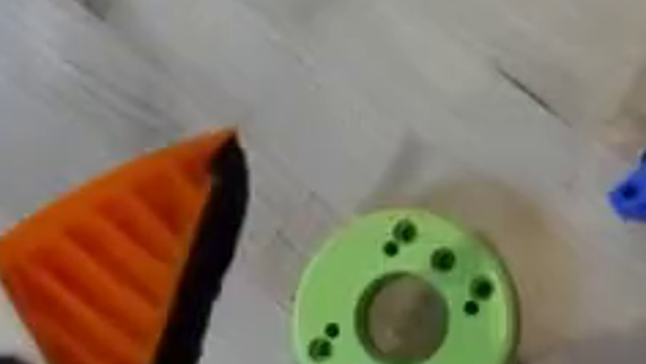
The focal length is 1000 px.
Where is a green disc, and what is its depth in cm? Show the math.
Position in the image: (403, 324)
Edges: (294, 321), (515, 321)
Apparent size = 515 - 294 = 221 px
True size ≈ 8.9 cm
Depth = focal length · true size / apparent size = 1000 · 8.9 / 221 = 40.3 cm
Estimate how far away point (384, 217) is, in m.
0.404
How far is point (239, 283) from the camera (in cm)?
42.5
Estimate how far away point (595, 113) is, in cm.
42.2
